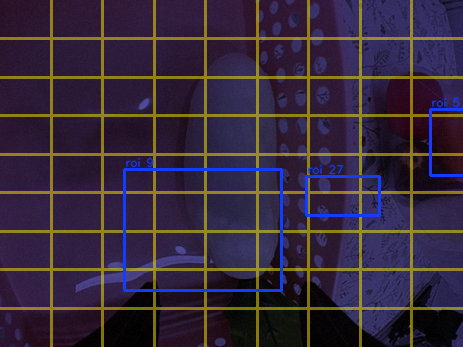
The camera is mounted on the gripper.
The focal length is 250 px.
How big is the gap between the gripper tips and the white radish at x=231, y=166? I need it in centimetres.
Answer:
5.7 cm.
